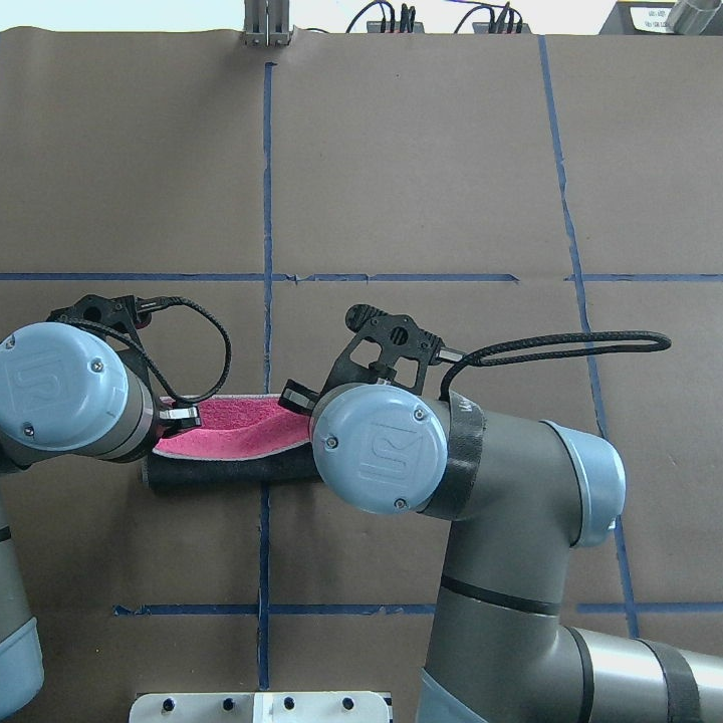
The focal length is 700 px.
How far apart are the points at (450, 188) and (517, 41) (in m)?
0.29
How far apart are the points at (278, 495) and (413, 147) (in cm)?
51.7
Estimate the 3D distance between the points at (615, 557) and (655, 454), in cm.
13.5
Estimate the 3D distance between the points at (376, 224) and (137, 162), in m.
0.34
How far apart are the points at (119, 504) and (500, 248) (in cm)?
57.4
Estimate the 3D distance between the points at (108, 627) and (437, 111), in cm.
78.9
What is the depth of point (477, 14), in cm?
116.9
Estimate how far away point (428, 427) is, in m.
0.41
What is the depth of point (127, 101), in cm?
98.9
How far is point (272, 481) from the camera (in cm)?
80.0
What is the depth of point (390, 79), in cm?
101.7
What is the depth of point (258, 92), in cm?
99.7
